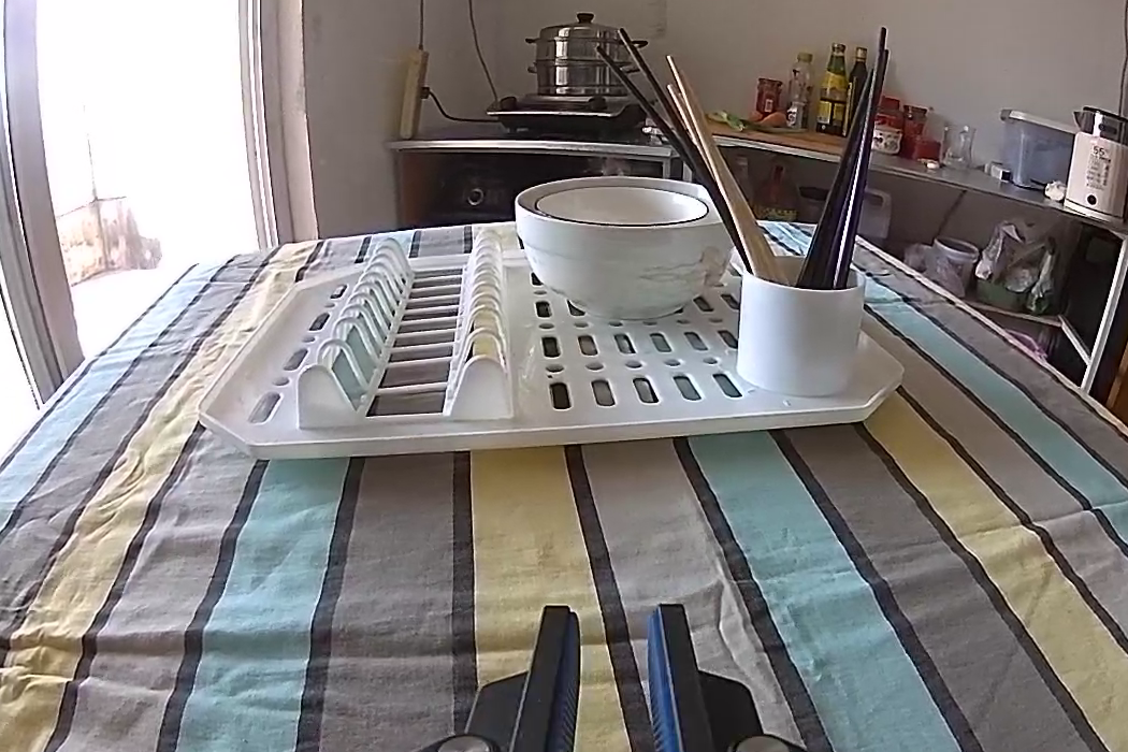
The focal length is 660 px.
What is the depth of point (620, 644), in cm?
21.8
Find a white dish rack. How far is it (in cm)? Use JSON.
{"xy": [391, 355], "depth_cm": 38.8}
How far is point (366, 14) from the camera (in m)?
1.21
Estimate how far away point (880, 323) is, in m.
0.47
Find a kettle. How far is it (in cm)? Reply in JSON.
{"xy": [1101, 160], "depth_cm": 100.2}
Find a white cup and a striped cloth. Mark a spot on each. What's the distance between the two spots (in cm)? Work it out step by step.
White cup: at (797, 335), depth ≈ 32.9 cm
Striped cloth: at (153, 621), depth ≈ 20.5 cm
Offset across the image ≈ 30.2 cm
Depth offset = 32.9 - 20.5 = 12.4 cm
Straight-line distance = √(offset across the image² + depth offset²) = √(30.2² + 12.4²) = 32.6 cm
